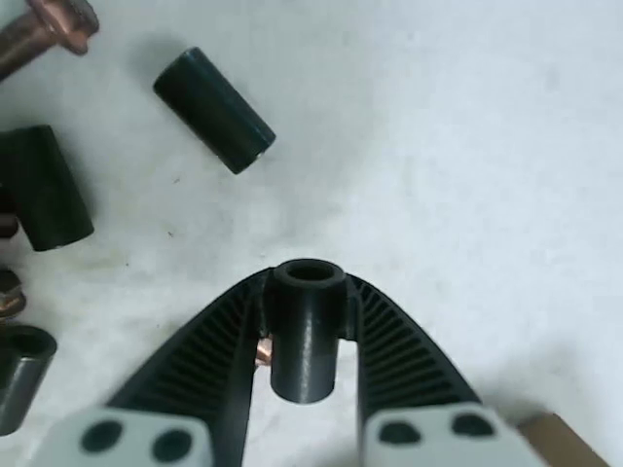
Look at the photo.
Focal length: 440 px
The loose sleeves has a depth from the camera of 0.134 meters.
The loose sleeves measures 0.018 meters across.
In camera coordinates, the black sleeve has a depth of 0.119 meters.
